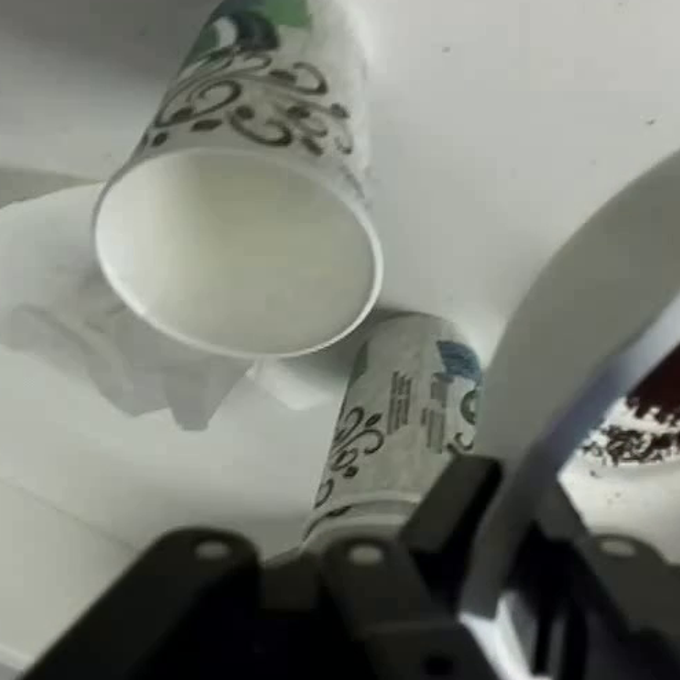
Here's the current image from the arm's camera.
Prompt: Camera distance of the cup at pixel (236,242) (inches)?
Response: About 13.4 inches.

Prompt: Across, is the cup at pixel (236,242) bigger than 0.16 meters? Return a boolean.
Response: False

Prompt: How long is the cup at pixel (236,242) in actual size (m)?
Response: About 0.124 meters.

